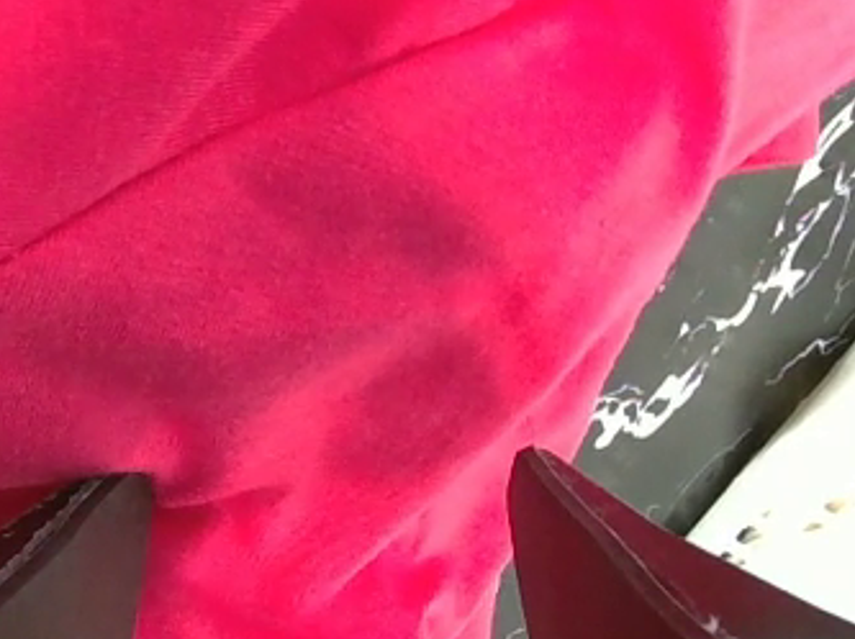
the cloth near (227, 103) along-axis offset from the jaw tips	0.015 meters
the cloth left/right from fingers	0.010 meters to the left
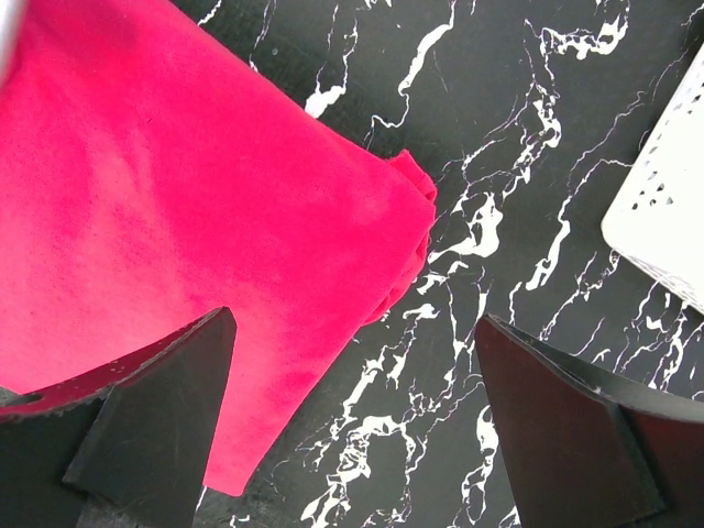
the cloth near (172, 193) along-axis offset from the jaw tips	0.065 meters
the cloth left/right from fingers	0.078 meters to the left
